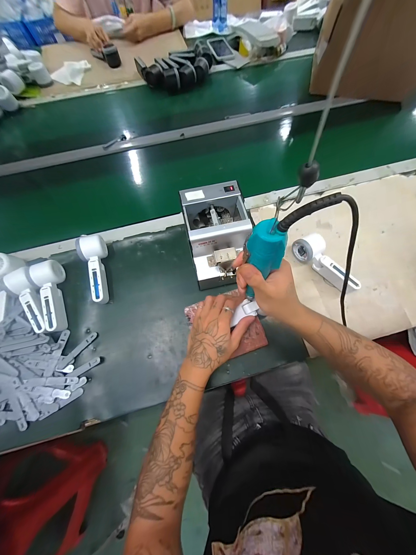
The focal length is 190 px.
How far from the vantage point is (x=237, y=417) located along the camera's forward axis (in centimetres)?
50.8

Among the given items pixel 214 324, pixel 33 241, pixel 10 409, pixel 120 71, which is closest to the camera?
pixel 214 324

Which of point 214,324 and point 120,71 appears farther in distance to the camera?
point 120,71

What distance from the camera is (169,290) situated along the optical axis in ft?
1.561

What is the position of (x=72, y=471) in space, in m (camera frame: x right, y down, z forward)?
(-0.539, 0.771, 0.769)

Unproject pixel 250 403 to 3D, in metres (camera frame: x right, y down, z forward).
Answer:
(0.116, 0.342, 0.523)

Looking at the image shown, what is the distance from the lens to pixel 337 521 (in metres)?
0.357

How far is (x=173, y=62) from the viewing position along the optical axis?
0.751 metres

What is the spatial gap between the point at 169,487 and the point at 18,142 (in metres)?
1.285

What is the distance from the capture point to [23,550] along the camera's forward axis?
600 mm

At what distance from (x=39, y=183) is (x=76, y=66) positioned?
0.513m

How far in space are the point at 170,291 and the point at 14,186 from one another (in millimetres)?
930

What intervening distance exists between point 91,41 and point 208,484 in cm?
158.1

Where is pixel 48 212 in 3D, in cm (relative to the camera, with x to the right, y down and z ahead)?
(-85.3, -34.8, 103.1)

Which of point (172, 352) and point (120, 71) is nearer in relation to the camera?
point (172, 352)

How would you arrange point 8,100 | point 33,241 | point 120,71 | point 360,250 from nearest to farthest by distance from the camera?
point 360,250 → point 8,100 → point 120,71 → point 33,241

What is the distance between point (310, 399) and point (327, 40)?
1.122m

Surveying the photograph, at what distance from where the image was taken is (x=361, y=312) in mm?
446

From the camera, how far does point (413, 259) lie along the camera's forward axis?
0.480 m

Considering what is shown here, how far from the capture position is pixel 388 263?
0.486 metres

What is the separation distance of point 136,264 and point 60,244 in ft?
0.743

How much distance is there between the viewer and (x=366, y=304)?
44.8cm
